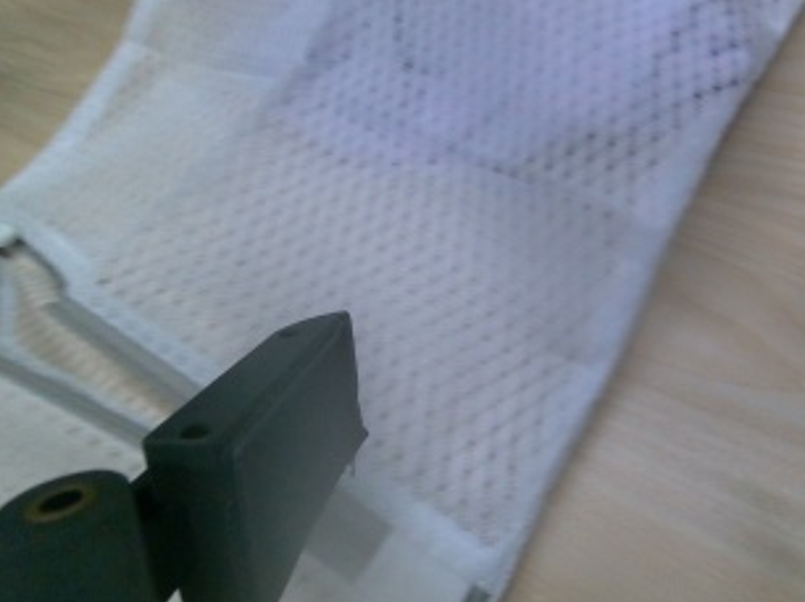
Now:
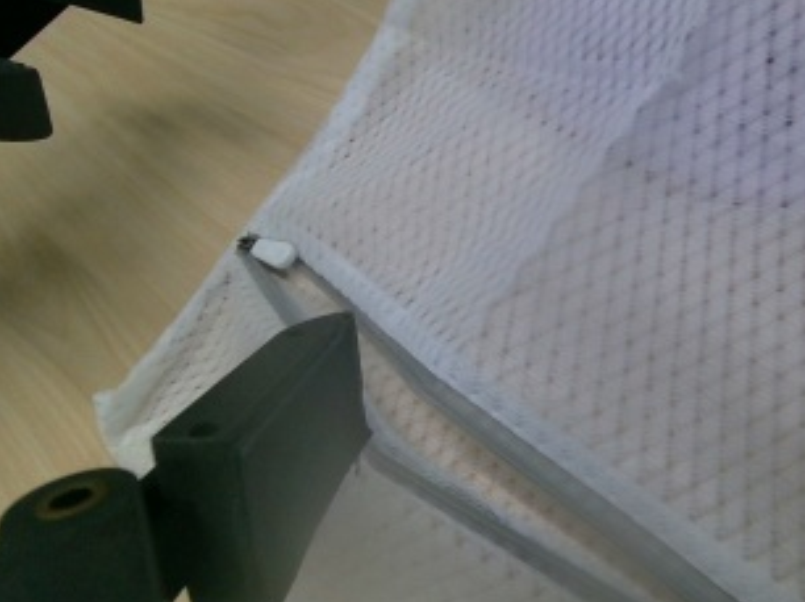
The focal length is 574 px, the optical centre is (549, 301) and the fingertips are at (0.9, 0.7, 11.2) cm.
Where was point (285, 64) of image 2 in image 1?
[51, 81]
